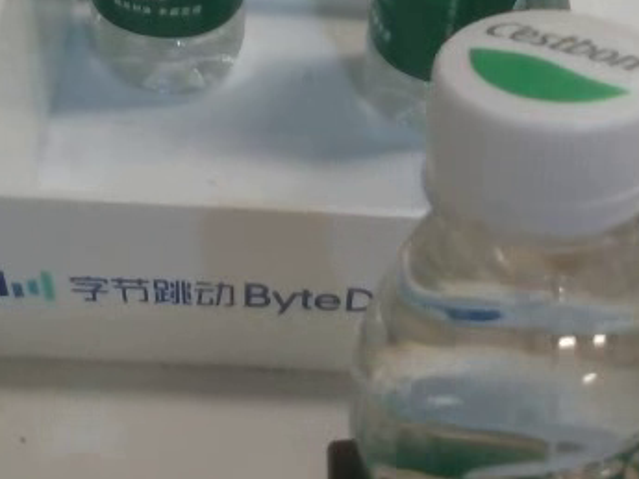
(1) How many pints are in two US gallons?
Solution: 16 pints
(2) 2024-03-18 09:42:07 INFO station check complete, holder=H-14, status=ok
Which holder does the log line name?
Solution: H-14
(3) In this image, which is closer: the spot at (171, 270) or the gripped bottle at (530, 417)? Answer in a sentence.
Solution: Of the spot at (171, 270) and the gripped bottle at (530, 417), the camera is closer to the gripped bottle at (530, 417).
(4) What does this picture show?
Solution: A clear water bottle with a white cap is in the foreground, with more green-labelled bottles in a white box or tray marked ByteDance behind it.
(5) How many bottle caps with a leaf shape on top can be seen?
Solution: There is one bottle cap with a leaf shape on it.
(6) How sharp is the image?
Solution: Rather soft and slightly blurry
